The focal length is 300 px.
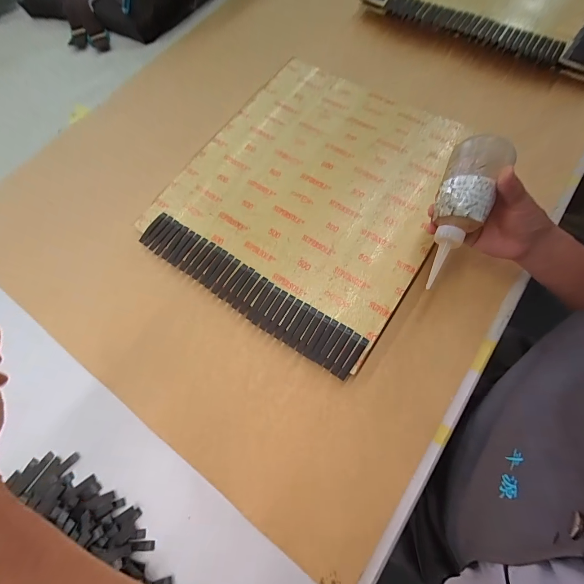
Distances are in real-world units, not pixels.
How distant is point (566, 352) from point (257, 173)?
450 mm

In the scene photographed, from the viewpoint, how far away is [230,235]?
1.491ft

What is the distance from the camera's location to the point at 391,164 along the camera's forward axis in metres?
0.488

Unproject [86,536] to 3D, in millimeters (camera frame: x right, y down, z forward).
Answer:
(-223, 265, 328)

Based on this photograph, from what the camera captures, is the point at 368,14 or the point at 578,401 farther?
the point at 368,14

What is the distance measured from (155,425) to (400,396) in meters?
0.306

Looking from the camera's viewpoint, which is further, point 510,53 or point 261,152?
point 510,53

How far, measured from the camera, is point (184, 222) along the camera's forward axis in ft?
1.530

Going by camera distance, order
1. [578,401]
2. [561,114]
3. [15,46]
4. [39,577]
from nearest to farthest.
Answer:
[39,577]
[578,401]
[561,114]
[15,46]

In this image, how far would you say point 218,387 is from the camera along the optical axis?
0.391 m

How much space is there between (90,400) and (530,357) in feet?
1.786

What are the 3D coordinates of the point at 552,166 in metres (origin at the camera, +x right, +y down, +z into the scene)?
(0.445, -0.215, 0.517)

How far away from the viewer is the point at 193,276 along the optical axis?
1.424 feet

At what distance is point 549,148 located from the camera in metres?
0.519

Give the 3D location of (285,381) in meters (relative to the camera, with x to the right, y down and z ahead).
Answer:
(-0.008, 0.115, 0.391)

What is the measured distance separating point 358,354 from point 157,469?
0.943 feet

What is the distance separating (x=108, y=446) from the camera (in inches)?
15.02

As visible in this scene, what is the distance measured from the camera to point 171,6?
2.121 feet

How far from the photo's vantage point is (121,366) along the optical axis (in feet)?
1.317

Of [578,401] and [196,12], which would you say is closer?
[578,401]

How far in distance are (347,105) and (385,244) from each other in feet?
1.005

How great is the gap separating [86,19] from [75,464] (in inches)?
33.17

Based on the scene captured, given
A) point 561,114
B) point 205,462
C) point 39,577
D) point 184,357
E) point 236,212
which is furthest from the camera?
point 561,114
